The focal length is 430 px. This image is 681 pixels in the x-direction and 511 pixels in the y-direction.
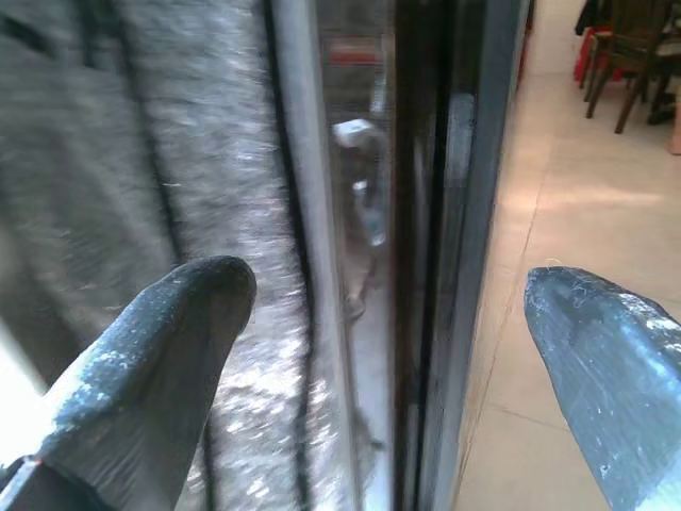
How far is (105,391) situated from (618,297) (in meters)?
0.081

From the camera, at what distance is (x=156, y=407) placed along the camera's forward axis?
6.1 cm

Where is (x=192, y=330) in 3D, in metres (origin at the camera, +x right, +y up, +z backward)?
(-0.025, -0.013, -0.071)

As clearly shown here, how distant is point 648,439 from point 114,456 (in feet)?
0.243

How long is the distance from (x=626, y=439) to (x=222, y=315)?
0.073 meters

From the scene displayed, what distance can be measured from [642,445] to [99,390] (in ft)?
0.253

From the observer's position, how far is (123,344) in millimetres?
61

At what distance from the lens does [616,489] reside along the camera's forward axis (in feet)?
0.227

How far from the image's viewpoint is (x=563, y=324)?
0.084m

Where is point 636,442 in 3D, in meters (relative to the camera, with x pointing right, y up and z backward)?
(0.044, -0.029, -0.064)

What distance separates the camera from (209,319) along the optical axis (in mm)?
79

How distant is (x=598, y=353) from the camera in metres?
0.073

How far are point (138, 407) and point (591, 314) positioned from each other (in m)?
0.074

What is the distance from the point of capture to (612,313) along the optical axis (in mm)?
70

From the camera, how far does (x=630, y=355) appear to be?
0.210ft

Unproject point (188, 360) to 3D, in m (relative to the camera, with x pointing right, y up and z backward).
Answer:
(-0.025, -0.018, -0.070)

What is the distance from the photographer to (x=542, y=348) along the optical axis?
3.63 inches

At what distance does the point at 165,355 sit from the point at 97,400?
0.034 ft
